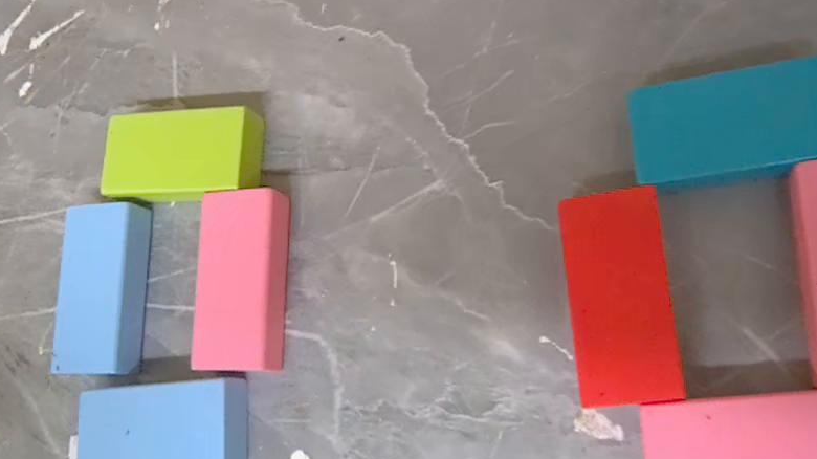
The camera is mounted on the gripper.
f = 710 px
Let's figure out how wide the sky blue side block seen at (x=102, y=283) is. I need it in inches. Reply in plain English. The physical width of the sky blue side block seen at (x=102, y=283) comes out to 1.3 in.
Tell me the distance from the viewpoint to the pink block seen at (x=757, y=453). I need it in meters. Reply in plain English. The estimated depth of the pink block seen at (x=757, y=453) from the camera is 0.193 m.
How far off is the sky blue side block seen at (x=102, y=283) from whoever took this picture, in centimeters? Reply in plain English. The camera sees the sky blue side block seen at (x=102, y=283) at a depth of 26.1 cm.
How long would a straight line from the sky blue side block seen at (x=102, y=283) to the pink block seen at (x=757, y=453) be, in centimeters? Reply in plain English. Going straight from the sky blue side block seen at (x=102, y=283) to the pink block seen at (x=757, y=453) covers 22.4 cm.
